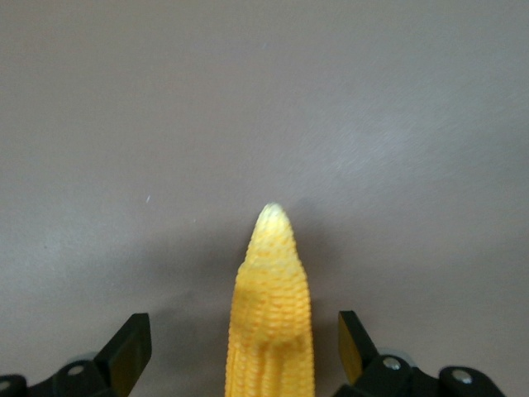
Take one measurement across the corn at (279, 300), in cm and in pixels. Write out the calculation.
Real span ≈ 4.1 cm
Opposite edges: (232, 300), (309, 300)
Span in the image = 309 − 232 = 77 px
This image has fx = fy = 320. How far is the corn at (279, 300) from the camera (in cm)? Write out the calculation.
Depth = focal length × real span / span in the image = 320 × 4.1 / 77 = 17.0 cm
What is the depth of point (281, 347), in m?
0.157
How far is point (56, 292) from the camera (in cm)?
21.1
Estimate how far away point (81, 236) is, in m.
0.209
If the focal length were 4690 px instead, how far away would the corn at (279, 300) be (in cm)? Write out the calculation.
Depth = focal length × real span / span in the image = 4690 × 4.1 / 77 = 249.7 cm
